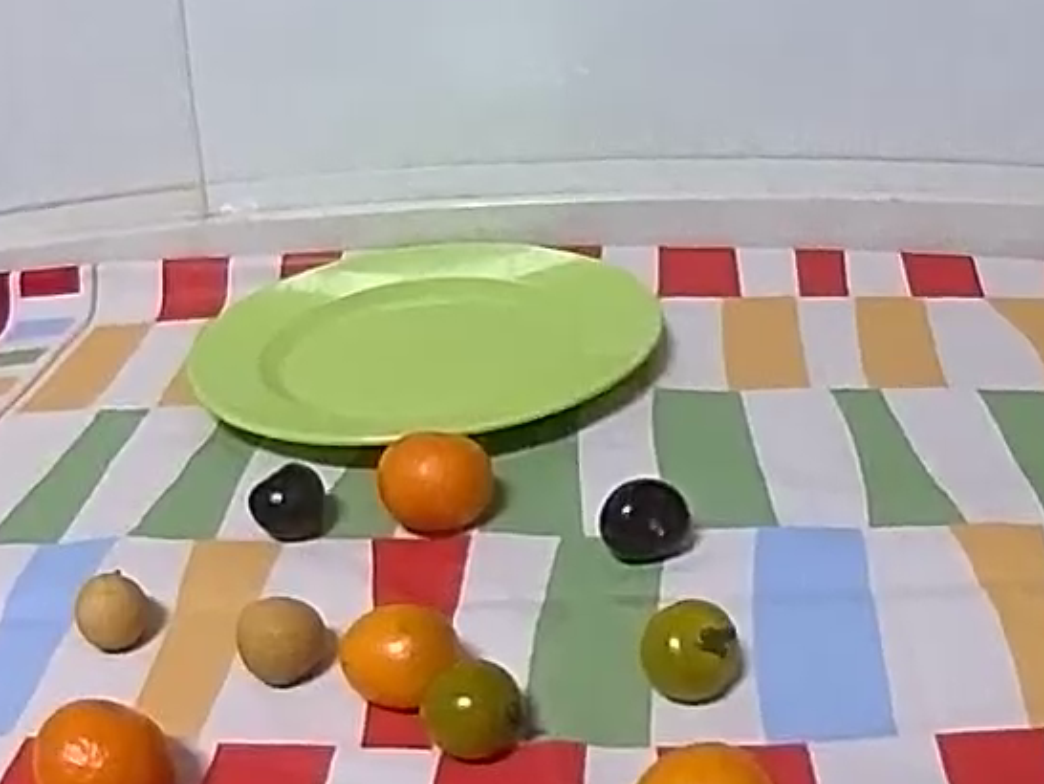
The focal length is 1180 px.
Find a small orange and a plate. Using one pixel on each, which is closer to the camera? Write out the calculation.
Small orange: pixel (396, 656), depth ≈ 32.9 cm
Plate: pixel (425, 370), depth ≈ 52.5 cm
Depths: 32.9 < 52.5
Answer: small orange
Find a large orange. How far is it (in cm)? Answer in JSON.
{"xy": [100, 767], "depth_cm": 27.8}
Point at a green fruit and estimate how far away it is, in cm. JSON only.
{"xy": [473, 710], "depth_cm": 31.4}
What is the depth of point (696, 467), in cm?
46.0
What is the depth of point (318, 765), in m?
0.319
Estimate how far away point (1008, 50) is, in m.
0.596
